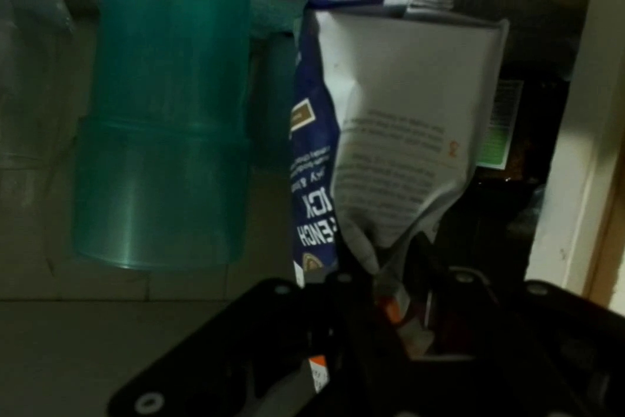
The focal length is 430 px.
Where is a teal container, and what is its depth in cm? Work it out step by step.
Pixel: (162, 140)
Endpoints: (79, 129), (245, 137)
Apparent size = sqrt((245 - 79)^2 + (137 - 129)^2) = 166 px
True size: about 8.0 cm
Depth = focal length * true size / apparent size = 430 * 8.0 / 166 = 20.7 cm
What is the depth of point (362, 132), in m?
0.143
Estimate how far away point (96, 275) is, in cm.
42.3
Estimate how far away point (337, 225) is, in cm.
15.0
